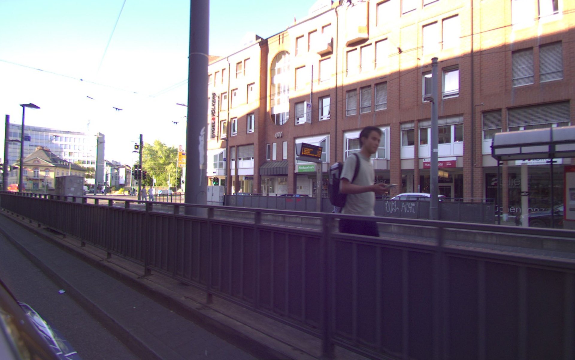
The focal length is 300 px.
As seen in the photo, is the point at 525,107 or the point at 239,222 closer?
the point at 239,222

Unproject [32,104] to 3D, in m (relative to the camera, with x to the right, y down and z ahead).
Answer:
(-10.51, -3.04, 12.52)

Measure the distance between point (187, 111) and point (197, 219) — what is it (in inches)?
483

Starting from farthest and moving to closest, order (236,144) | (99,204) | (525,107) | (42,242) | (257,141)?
(236,144) > (257,141) > (525,107) > (42,242) > (99,204)

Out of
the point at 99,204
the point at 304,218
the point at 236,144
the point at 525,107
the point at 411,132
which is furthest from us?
the point at 236,144

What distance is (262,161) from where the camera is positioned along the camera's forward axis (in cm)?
3196

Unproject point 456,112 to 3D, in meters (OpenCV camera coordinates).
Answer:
(11.14, -4.15, 19.15)

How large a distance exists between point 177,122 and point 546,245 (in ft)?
56.0

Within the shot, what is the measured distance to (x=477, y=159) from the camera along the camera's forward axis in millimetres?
18370

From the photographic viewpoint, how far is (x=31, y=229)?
8471 millimetres

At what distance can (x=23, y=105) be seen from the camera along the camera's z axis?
12316 mm

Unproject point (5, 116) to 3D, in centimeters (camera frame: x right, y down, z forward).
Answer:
(-2001, -437, 2152)

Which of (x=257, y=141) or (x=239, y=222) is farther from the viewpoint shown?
(x=257, y=141)

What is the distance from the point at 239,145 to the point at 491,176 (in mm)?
23427

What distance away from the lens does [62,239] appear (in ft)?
21.6

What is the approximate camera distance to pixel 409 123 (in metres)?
21.4

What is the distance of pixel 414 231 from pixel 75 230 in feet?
30.8

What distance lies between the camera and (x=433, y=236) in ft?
31.0

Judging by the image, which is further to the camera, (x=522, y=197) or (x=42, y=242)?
(x=522, y=197)

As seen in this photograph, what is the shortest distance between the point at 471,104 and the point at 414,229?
13.1 m

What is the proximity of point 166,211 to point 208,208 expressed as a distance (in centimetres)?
386

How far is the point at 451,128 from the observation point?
77.1 ft

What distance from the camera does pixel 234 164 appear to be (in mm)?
34443
